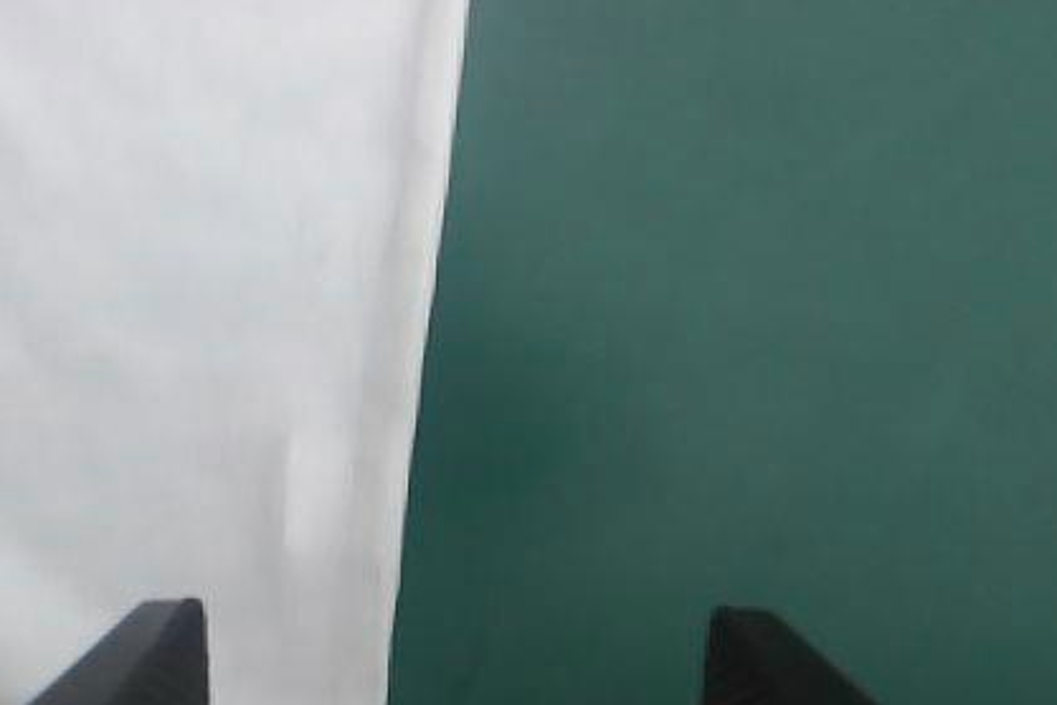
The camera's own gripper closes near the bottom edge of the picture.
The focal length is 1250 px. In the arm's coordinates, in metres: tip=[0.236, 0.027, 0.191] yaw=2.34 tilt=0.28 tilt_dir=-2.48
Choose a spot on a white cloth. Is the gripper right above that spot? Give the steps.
White cloth: at (41, 125)
Where the gripper would land: (426, 487)
Offset right in the image ≈ -0.069 m
Offset up in the image ≈ 0.064 m
Image right, in the arm's axes = (cos(yaw), sin(yaw)) = (cos(2.34), sin(2.34)) = (-0.696, 0.718)
Image up, in the arm's axes = (-sin(yaw), cos(yaw)) = (-0.718, -0.696)
Move = offset right * image right + offset up * image up = -0.069 * (-0.696, 0.718) + 0.064 * (-0.718, -0.696) = (0.002, -0.094) m
Goal = tip + move = (0.236, 0.027) + (0.002, -0.094) = (0.238, -0.067) m
Length of the move = sqrt(0.002^2 + (-0.094)^2) = 0.094 m
Lined up (within 0.02 m)? 0.094 >= 0.02, so no
